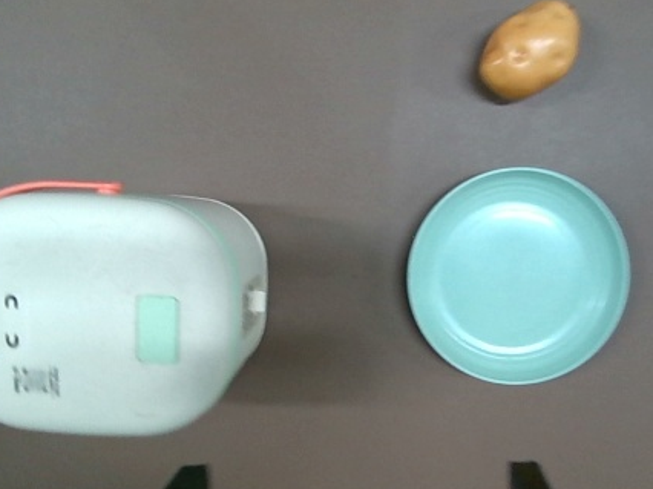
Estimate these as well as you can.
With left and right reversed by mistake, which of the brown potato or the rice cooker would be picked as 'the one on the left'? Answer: The brown potato.
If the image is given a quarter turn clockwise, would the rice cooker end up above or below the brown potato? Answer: Above.
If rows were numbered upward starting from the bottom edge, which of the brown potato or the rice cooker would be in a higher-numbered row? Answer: The brown potato.
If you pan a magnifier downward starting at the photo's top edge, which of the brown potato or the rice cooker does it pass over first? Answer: The brown potato.
